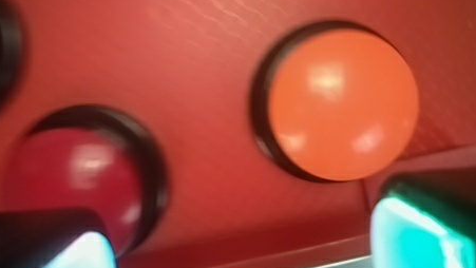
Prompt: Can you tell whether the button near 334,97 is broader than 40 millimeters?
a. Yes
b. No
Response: a.

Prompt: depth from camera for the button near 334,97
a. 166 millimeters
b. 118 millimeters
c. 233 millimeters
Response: a.

